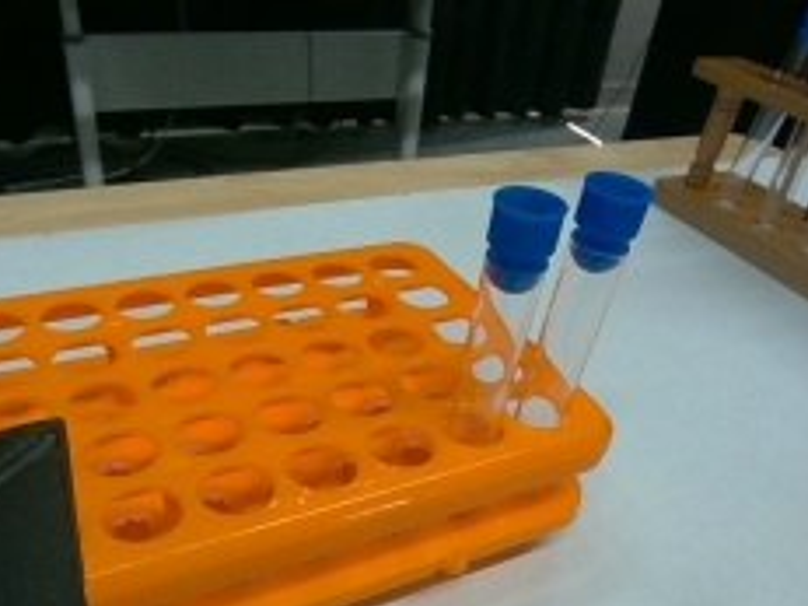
**Question:** Does the right half of the photo contain less or more of the blue-capped test tube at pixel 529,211 than the left half?
**Answer:** more

**Question:** To tow the blue-capped test tube toward the nearer side edge of the picture, do you pull it right?
**Answer:** yes

**Question:** Which way should a virtual pan shift the view, right or left, so that the orange rack at pixel 281,499 drifts toward the centre?
**Answer:** left

**Question:** If the orange rack at pixel 281,499 were shoved to the left across the picture, would it head toward the middle or the edge?
**Answer:** the edge

